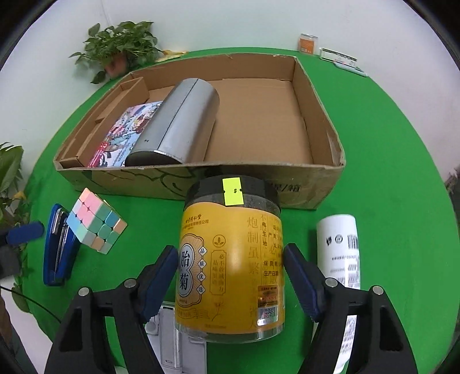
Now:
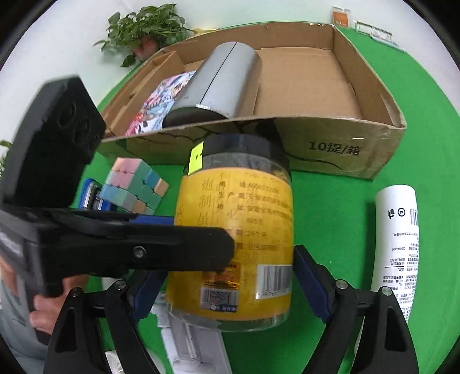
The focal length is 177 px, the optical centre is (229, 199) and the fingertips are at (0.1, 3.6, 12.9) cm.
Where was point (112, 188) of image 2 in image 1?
[76, 220]
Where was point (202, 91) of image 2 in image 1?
[160, 136]
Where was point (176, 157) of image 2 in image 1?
[137, 190]
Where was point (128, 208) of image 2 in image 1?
[87, 244]
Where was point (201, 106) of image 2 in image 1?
[159, 152]
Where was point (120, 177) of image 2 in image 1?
[84, 211]
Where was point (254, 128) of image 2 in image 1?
[204, 172]
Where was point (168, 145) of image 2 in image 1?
[129, 180]
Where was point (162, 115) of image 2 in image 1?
[124, 148]
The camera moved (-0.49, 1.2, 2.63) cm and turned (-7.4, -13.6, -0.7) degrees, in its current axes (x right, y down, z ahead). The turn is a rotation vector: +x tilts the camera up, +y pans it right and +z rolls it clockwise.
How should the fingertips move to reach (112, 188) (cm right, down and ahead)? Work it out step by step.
In image 1: (76, 220)
Lens distortion: too large to triangulate
Estimated depth ≈ 18.8 cm
Right of the camera ≈ -14.9 cm
Down from the camera ≈ -1.4 cm
From the fingertips = (right, down, depth) - fingertips = (-14.9, -1.4, 18.8) - (0.1, 3.6, 12.9) = (-15.0, -5.0, 5.9) cm
Would the fingertips close on that exact spot? no
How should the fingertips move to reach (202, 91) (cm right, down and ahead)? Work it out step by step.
In image 1: (160, 136)
Lens distortion: too large to triangulate
Estimated depth ≈ 15.7 cm
Right of the camera ≈ -2.8 cm
Down from the camera ≈ -11.2 cm
From the fingertips = (right, down, depth) - fingertips = (-2.8, -11.2, 15.7) - (0.1, 3.6, 12.9) = (-2.9, -14.8, 2.8) cm
Would the fingertips close on that exact spot? no
